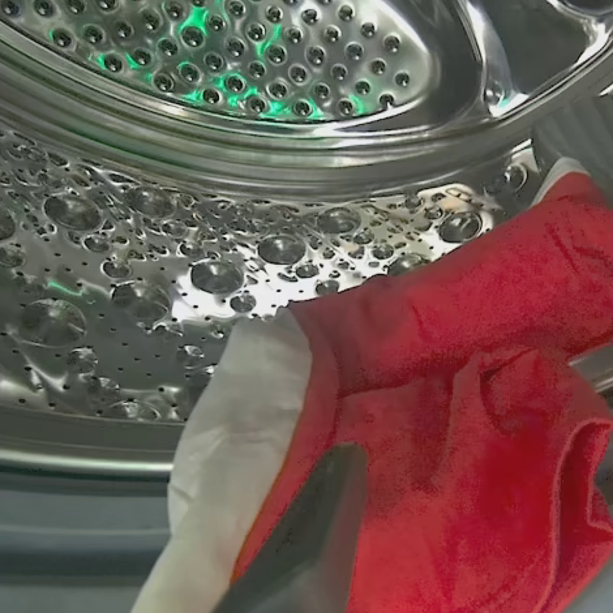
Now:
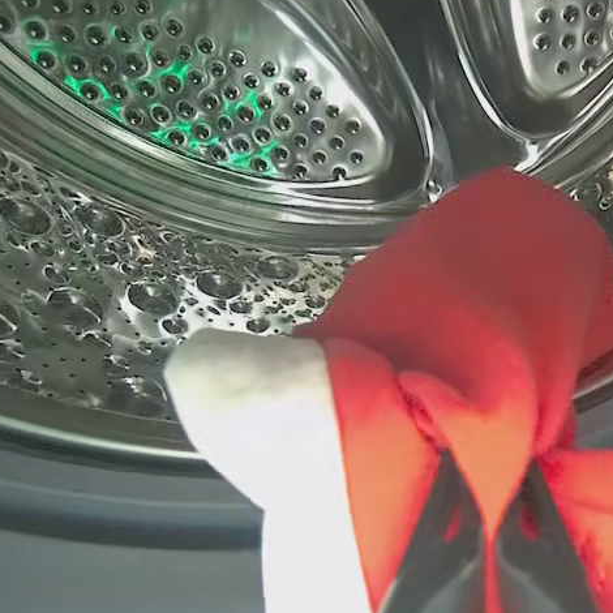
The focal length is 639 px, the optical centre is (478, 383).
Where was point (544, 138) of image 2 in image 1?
[612, 12]
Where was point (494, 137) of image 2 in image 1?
[553, 23]
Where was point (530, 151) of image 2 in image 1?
[597, 32]
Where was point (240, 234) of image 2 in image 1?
[295, 189]
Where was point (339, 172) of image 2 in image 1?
[387, 100]
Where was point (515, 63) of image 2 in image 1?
out of view
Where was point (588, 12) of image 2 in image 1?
out of view
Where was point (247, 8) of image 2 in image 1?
out of view
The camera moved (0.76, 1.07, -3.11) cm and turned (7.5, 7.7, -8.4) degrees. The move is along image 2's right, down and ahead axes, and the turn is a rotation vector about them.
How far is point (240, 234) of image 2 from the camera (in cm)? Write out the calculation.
In image 1: (295, 189)
Lens distortion: small
Corrected for the turn = (295, 189) rotated by (-7.5, -7.7, 8.4) degrees = (231, 240)
Shift in x = 231 - 240 = -9 px, too small to triangulate
Depth ~ 40.3 cm
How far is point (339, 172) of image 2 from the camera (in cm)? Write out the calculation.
In image 1: (387, 100)
Lens distortion: small
Corrected for the turn = (387, 100) rotated by (-7.5, -7.7, 8.4) degrees = (340, 174)
Shift in y = 174 - 172 = 2 px, too small to triangulate
Depth ~ 41.6 cm
